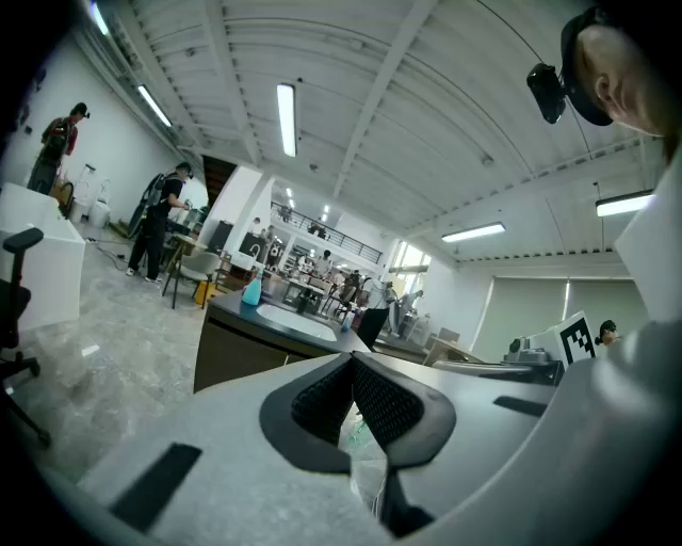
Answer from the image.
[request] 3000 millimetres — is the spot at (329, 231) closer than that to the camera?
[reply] no
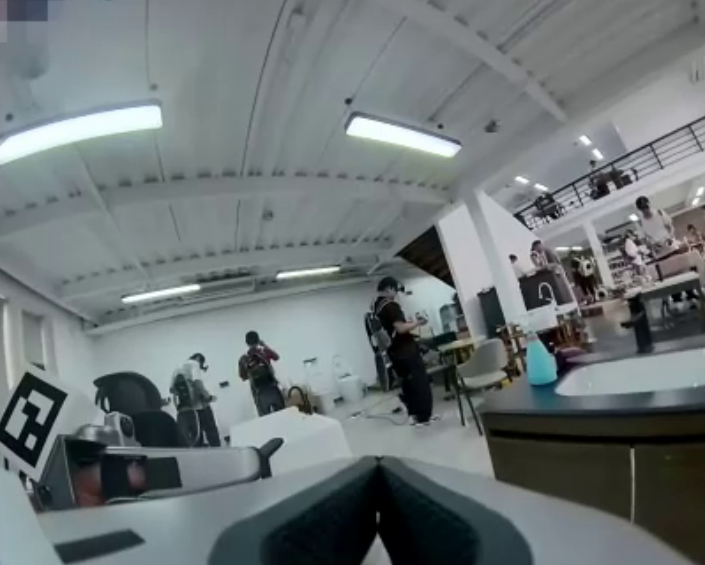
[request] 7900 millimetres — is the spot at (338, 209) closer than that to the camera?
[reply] yes
